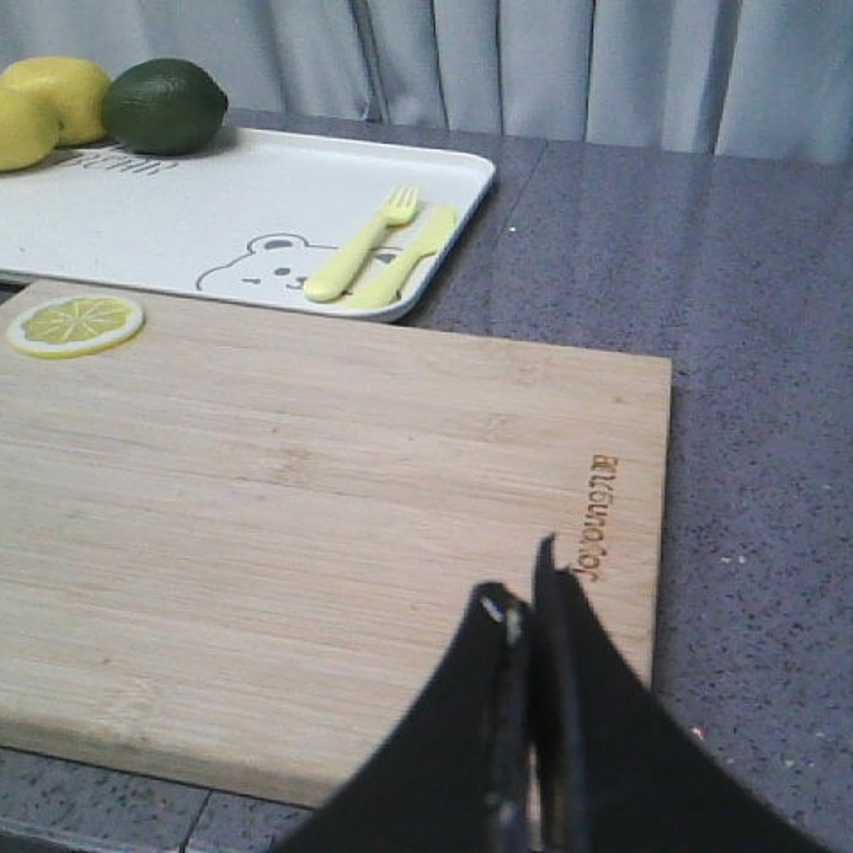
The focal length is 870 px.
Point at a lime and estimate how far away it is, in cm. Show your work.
Location: (164, 107)
Edge pixels: (102, 107), (226, 107)
Size in pixels = 226 - 102 = 124 px
Actual size ≈ 8.7 cm
Depth = focal length · actual size / size in pixels = 870 · 8.7 / 124 = 61.0 cm
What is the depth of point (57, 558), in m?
0.295
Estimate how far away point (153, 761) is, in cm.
24.3
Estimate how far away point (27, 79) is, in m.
0.629
